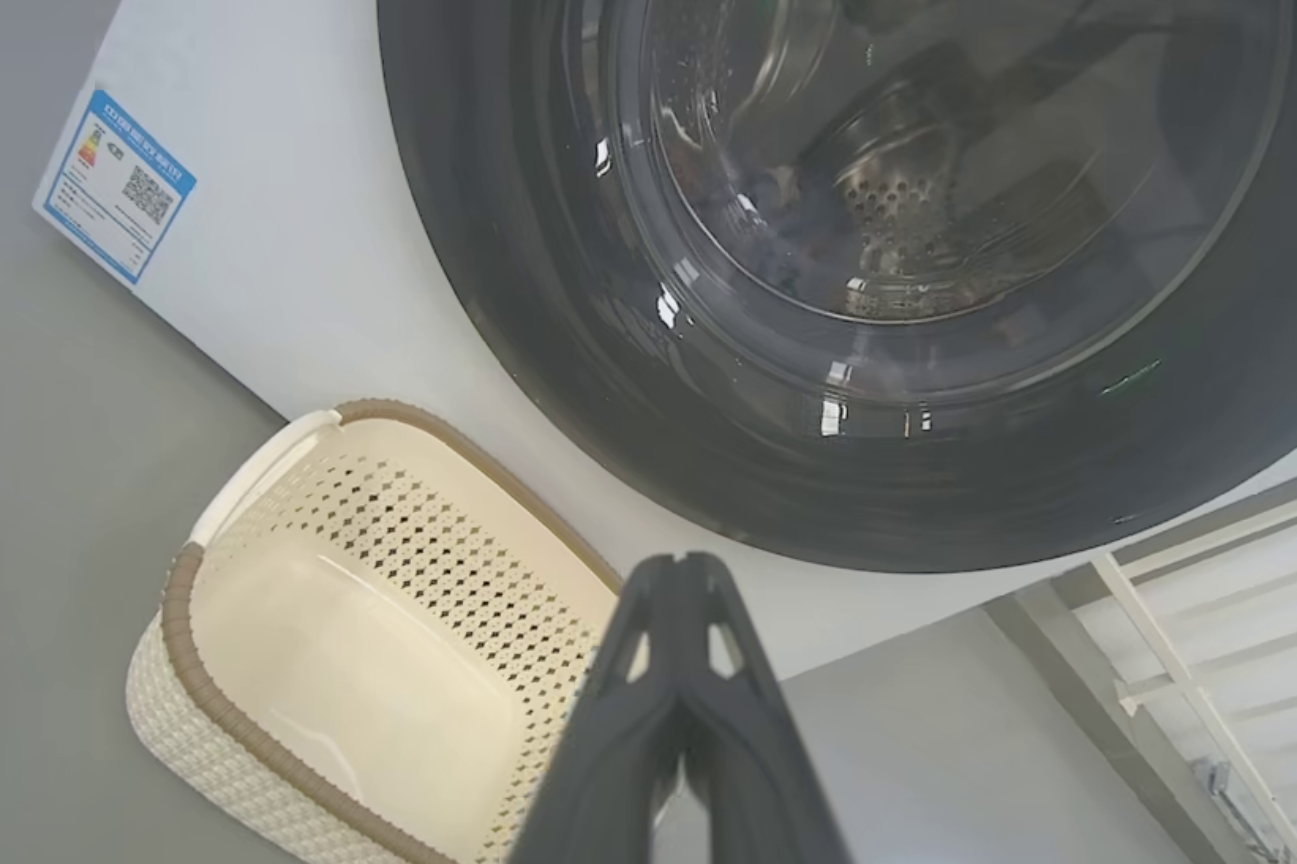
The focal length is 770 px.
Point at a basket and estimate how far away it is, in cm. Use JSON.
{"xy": [360, 659], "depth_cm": 51.9}
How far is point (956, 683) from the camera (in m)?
1.288
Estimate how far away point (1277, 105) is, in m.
0.311
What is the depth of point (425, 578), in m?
0.548
